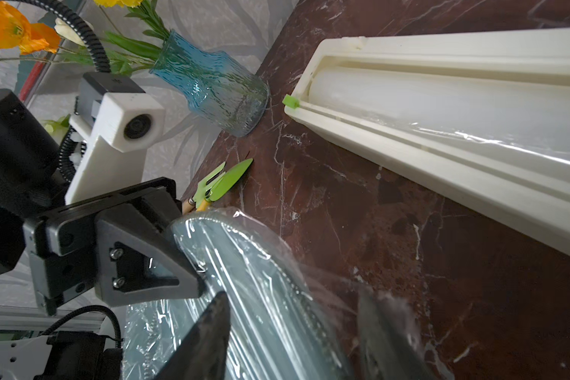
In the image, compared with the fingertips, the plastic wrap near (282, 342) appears lower.
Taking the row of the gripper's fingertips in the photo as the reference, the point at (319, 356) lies below it.
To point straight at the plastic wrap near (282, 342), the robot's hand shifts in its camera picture down.
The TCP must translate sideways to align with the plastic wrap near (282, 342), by 0.4 centimeters to the left.
